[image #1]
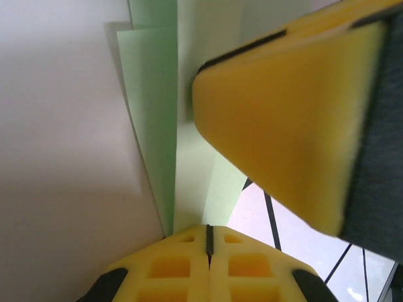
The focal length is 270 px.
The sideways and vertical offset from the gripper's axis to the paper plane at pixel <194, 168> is 0.5 cm to the left and 2.5 cm up.
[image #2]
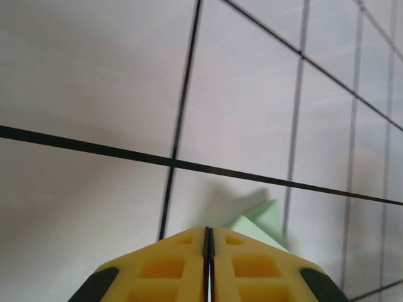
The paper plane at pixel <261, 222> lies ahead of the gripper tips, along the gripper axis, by 6.2 cm.
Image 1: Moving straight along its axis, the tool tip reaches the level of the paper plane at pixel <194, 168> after 0.7 cm.
